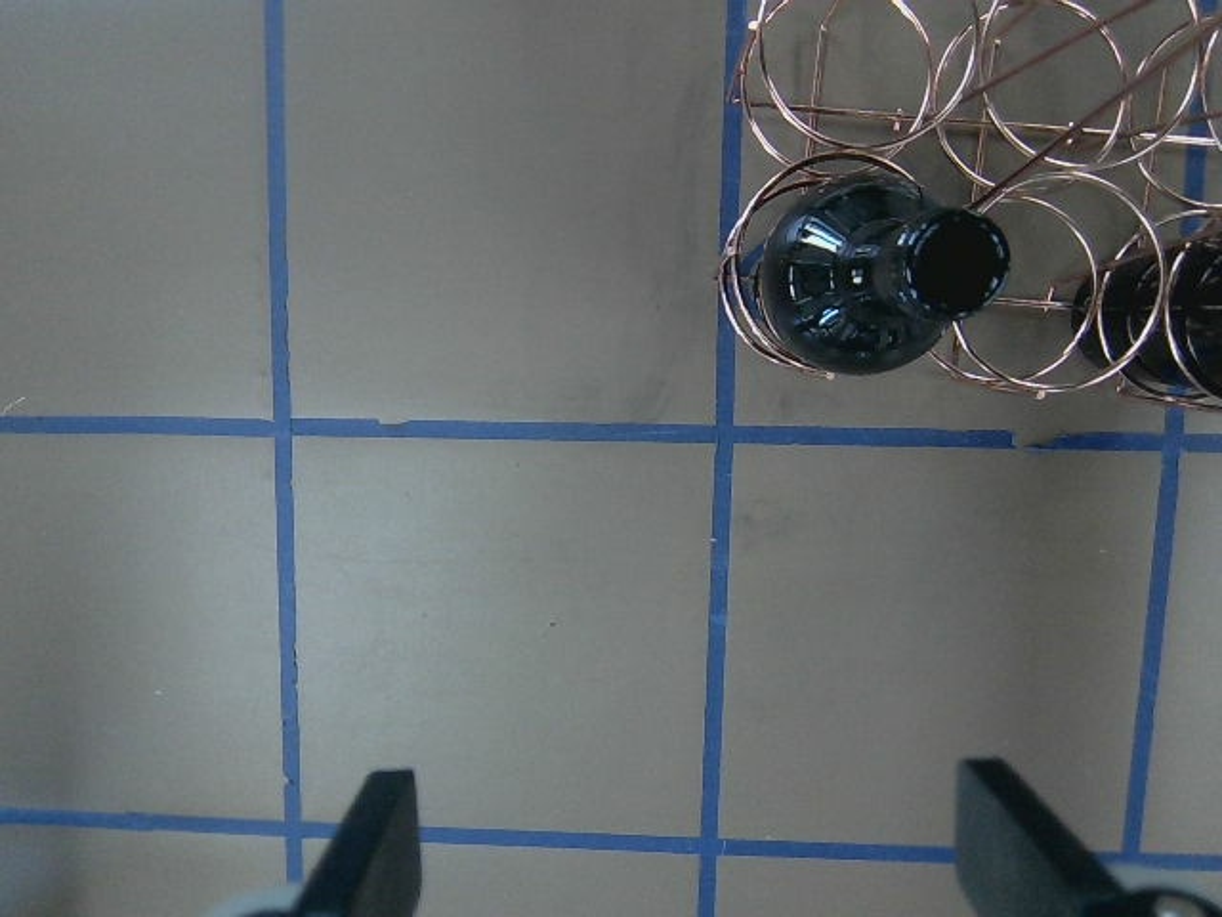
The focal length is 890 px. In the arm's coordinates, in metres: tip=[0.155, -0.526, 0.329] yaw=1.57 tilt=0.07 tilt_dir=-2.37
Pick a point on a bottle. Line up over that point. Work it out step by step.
Bottle: at (867, 268)
Going straight down, the gripper lands at: (668, 525)
Gap right in the image: about 0.061 m
Gap up in the image: about 0.107 m
Image right, in the arm's axes = (cos(yaw), sin(yaw)) = (cos(1.57), sin(1.57)) = (0.001, 1.000)
Image up, in the arm's axes = (-sin(yaw), cos(yaw)) = (-1.000, 0.001)
Move = gap right * image right + gap up * image up = 0.061 * (0.001, 1.000) + 0.107 * (-1.000, 0.001) = (-0.107, 0.061) m
Goal = tip + move = (0.155, -0.526) + (-0.107, 0.061) = (0.048, -0.465) m
Distance to move = sqrt((-0.107)^2 + 0.061^2) = 0.123 m
Lined up before moving (within 0.02 m)? 0.123 >= 0.02, so no
